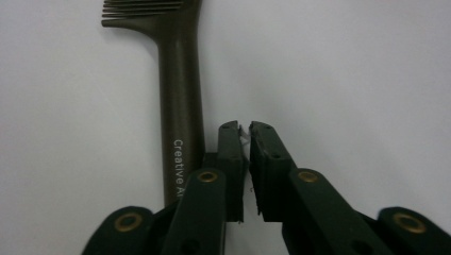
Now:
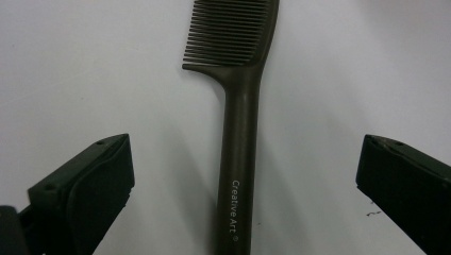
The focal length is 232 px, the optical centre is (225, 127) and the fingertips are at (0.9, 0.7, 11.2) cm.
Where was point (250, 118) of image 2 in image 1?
[188, 67]
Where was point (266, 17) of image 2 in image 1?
out of view
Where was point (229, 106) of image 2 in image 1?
[162, 58]
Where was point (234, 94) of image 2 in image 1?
[166, 43]
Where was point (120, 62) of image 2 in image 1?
[27, 29]
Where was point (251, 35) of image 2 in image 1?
out of view
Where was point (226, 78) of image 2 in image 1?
[154, 28]
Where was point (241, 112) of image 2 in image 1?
[176, 61]
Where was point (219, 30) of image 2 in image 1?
out of view
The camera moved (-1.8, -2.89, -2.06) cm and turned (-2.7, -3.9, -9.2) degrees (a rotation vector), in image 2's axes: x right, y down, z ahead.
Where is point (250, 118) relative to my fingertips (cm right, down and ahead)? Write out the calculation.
Match in image 1: (188, 67)
Lens distortion: small
Without the rotation = (188, 67) rotated by (2.7, 3.9, 9.2) degrees = (215, 52)
Parallax in y = 52 − 118 = -66 px
Pixels from centre = 52 − 127 = -75 px
Depth = (focal length × move down − pixels from centre × move ahead) ÷ parallax = (232 × (-2.89) − (-75) × (-2.06)) ÷ (-66) = (-670.48 − 154.5) ÷ (-66) = -824.98 ÷ (-66) = 12.5 cm
Right of the camera = (x − centre x) × depth ÷ focal length = (250 − 225) × 12.5 ÷ 232 = 1.3 cm
Down from the camera = (y − centre y) × depth ÷ focal length = (118 − 127) × 12.5 ÷ 232 = -0.5 cm
From the fingertips = (right, down, depth) − fingertips = (1.3, -0.5, 12.5) − (0.9, 0.7, 11.2) = (0.4, -1.2, 1.3) cm
Between the fingers? no
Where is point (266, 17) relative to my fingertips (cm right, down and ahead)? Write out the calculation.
Match in image 1: out of view, so can't triangulate
Estimated depth ≈ 13.7 cm
Right of the camera = (x − centre x) × depth ÷ focal length = (266 − 225) × 13.7 ÷ 232 = 2.4 cm
Down from the camera = (y − centre y) × depth ÷ focal length = (17 − 127) × 13.7 ÷ 232 = -6.5 cm
From the fingertips = (right, down, depth) − fingertips = (2.4, -6.5, 13.7) − (0.9, 0.7, 11.2) = (1.5, -7.2, 2.5) cm
Between the fingers? no
